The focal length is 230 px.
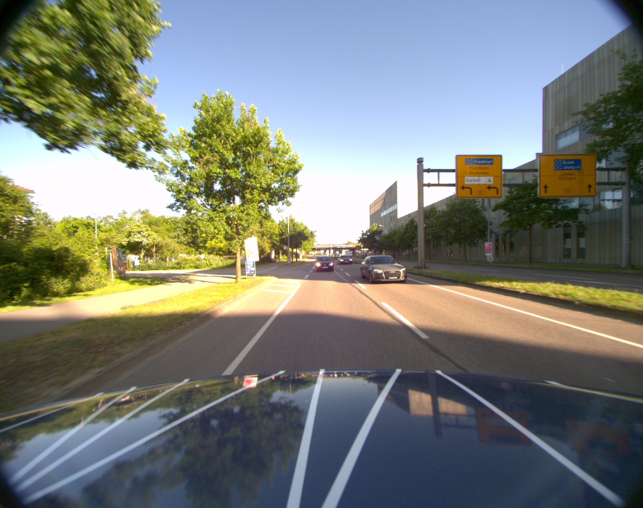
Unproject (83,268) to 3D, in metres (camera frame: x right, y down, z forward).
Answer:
(-11.52, 0.56, 10.90)

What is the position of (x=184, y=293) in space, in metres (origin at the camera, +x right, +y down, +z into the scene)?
(-6.43, 1.72, 10.47)

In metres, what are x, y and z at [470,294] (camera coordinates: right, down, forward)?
(5.45, 1.39, 8.32)

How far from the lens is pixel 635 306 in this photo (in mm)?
5174

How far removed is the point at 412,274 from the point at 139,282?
1873 cm

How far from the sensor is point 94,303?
27.3 ft

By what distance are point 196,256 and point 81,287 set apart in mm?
25001

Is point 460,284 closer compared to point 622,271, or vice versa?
point 460,284

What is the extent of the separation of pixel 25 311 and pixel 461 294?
48.1ft

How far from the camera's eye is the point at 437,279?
11805 mm

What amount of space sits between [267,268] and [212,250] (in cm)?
1444

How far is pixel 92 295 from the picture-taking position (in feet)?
34.0

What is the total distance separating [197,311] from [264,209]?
756 centimetres

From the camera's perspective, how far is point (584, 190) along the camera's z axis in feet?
51.2

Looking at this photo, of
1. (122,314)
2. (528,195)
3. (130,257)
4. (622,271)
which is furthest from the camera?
(130,257)

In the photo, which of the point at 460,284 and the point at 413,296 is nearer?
the point at 413,296

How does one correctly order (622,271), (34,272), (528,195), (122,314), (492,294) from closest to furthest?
(122,314)
(492,294)
(34,272)
(622,271)
(528,195)

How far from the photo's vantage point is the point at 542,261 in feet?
93.8

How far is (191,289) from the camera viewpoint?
11.8m

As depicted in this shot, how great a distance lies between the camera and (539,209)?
21.8 metres

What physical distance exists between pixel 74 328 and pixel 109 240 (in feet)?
123

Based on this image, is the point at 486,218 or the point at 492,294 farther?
the point at 486,218

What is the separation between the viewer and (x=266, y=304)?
314 inches
